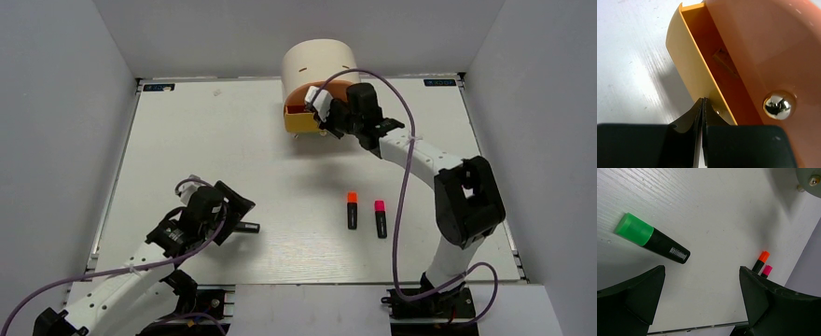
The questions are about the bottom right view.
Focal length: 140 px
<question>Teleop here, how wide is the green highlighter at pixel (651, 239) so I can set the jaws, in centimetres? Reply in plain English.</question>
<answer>For the green highlighter at pixel (651, 239), the width is 3 centimetres.</answer>
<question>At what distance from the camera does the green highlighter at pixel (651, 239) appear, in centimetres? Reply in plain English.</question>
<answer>From the lens, the green highlighter at pixel (651, 239) is about 17 centimetres away.</answer>
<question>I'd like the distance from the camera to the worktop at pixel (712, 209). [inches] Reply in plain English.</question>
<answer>The worktop at pixel (712, 209) has a depth from the camera of 9 inches.</answer>
